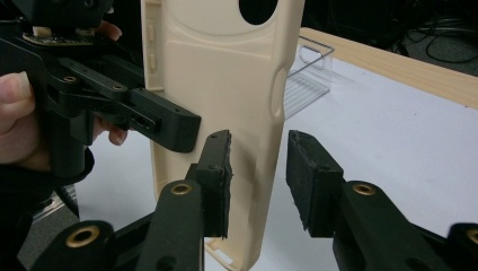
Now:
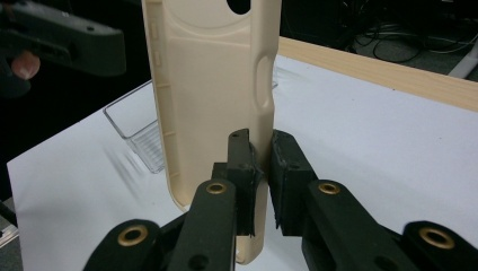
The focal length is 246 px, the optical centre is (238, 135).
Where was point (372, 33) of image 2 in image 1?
[427, 28]
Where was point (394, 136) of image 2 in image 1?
[465, 161]
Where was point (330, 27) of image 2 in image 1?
[380, 21]
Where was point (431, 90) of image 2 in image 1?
out of view
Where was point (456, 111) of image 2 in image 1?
out of view
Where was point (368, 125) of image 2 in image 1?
[433, 146]
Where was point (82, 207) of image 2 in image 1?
[133, 199]
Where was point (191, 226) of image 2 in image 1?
on the gripper
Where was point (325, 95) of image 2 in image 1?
[383, 106]
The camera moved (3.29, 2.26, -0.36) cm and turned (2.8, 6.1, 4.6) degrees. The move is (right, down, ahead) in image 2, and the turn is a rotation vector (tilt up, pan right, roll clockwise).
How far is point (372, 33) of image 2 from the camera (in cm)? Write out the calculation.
Same point in image 1: (427, 28)
Lens distortion: small
Corrected for the turn = (427, 28) rotated by (-2.8, -6.1, -4.6) degrees = (378, 36)
Parallax in x = 378 - 372 = 6 px, too small to triangulate
Depth ≈ 164.0 cm
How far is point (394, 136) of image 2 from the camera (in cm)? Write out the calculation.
Same point in image 1: (465, 161)
Lens distortion: small
Corrected for the turn = (465, 161) rotated by (-2.8, -6.1, -4.6) degrees = (423, 155)
Parallax in x = 423 - 394 = 29 px
Pixels from centre = 423 - 238 = 185 px
Depth = (focal length × move right - pixels from centre × move ahead) / parallax = (246 × 3.29 - 185 × (-0.36)) / 29 = (809.34 - (-66.6)) / 29 = 875.94 / 29 = 30.2 cm
